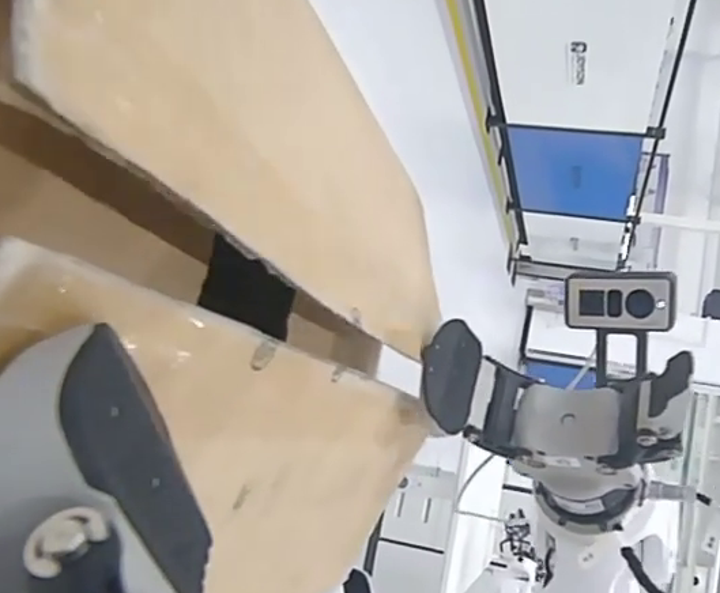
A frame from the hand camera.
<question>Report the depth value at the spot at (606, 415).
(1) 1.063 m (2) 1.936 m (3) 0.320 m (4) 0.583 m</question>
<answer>3</answer>
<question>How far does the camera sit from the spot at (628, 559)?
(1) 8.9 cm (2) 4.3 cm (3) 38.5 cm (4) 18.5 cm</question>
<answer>3</answer>
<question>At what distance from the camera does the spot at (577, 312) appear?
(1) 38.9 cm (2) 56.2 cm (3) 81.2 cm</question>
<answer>1</answer>
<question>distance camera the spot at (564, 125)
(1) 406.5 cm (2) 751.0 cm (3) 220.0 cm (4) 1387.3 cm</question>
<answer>1</answer>
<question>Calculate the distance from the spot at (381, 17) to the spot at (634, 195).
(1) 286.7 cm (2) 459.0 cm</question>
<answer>1</answer>
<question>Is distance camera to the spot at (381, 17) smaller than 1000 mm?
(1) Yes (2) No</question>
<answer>2</answer>
